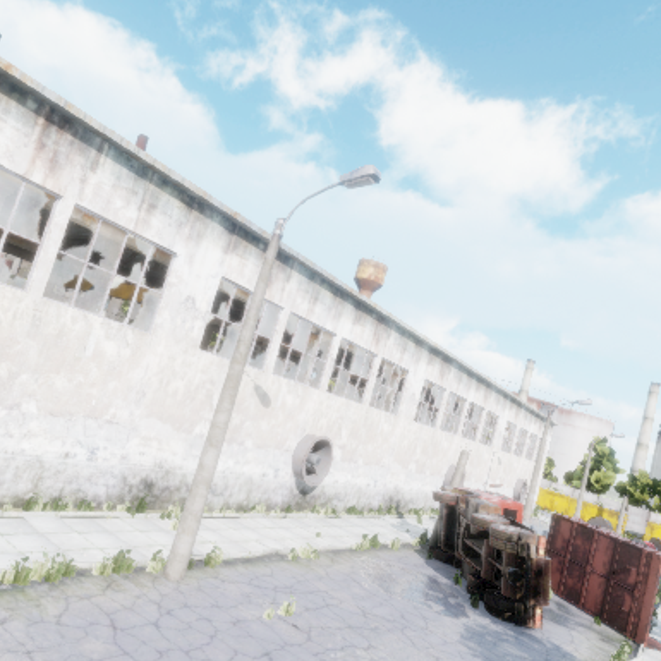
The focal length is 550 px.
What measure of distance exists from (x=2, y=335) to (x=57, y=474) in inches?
168

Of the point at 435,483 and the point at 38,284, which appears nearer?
the point at 38,284

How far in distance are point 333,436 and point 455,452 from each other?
53.0 ft

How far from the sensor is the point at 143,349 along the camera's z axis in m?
16.2

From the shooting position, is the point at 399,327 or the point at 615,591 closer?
the point at 615,591

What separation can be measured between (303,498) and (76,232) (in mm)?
18503

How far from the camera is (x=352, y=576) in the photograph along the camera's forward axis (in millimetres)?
17370

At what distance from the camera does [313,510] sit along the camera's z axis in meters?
24.7

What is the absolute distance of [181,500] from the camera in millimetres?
18438

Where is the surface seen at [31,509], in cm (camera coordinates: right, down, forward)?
(-772, 461, 1351)

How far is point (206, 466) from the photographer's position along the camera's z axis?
1279cm

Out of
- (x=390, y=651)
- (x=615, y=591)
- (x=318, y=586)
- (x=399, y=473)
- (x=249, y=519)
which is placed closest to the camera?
(x=390, y=651)

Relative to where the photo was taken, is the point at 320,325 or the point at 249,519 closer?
the point at 249,519

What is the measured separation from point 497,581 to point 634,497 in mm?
69453

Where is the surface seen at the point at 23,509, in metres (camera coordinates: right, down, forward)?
(-7.90, 4.58, 13.40)

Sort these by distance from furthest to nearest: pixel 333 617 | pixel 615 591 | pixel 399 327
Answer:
pixel 399 327 → pixel 615 591 → pixel 333 617

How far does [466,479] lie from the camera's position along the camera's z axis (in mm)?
41796

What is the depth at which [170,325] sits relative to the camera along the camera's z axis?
16.9 m

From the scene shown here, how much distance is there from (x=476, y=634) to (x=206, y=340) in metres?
31.5

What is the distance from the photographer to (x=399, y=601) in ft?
53.5

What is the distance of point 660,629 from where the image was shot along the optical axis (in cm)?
2396

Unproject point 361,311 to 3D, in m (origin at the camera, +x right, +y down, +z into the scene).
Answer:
(1.34, -0.89, 26.16)

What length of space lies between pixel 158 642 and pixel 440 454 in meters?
29.3
